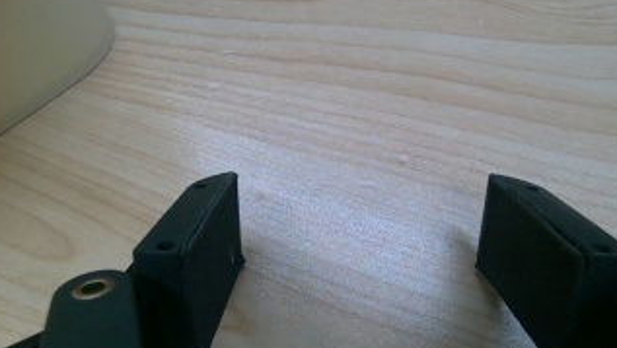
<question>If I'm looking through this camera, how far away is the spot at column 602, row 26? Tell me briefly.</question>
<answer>Roughly 5.8 inches from the viewpoint.</answer>
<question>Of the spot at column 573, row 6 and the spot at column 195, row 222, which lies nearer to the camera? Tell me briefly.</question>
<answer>The spot at column 195, row 222 is closer to the camera.</answer>
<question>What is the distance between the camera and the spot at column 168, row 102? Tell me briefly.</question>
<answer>Close to 5.3 inches.</answer>
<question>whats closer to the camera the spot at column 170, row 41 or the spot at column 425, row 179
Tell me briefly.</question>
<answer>The spot at column 425, row 179, it seems.</answer>
